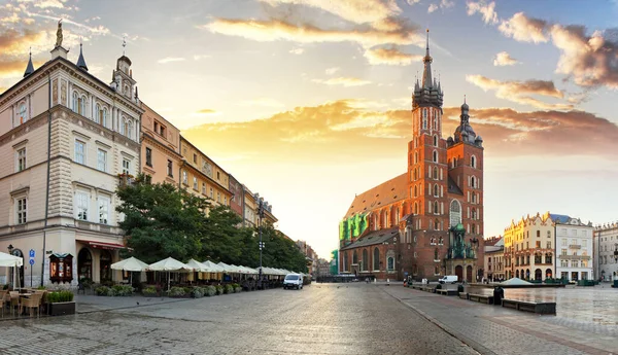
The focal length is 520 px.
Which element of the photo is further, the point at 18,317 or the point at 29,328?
the point at 18,317

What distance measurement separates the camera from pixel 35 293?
61.5 feet

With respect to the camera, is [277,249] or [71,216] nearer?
[71,216]

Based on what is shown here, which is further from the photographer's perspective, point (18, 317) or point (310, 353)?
point (18, 317)

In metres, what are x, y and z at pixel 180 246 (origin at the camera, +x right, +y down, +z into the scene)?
(-8.56, 4.61, 35.00)

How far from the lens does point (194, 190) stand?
6069cm

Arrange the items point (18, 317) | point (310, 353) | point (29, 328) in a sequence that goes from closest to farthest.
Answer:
point (310, 353)
point (29, 328)
point (18, 317)

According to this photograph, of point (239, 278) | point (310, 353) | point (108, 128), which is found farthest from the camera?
point (239, 278)

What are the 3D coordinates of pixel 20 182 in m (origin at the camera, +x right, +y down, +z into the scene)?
(-21.77, 0.39, 39.50)

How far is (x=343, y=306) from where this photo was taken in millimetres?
27938

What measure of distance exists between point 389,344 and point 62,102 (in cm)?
3156

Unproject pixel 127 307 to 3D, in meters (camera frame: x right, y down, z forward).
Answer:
(-8.26, 5.90, 23.83)

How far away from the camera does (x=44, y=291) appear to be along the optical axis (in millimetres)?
19422

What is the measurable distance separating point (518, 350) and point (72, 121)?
3424 centimetres

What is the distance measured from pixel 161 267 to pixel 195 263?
4.91 meters

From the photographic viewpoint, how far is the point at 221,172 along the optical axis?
2968 inches

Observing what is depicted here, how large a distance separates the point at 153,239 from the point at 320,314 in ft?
52.4

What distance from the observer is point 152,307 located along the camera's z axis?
24562mm

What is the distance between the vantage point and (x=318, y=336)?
14.4 meters

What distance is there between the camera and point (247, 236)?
60.8m

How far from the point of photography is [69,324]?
16203mm

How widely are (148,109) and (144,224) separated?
727 inches

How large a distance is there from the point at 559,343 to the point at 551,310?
9.12 metres
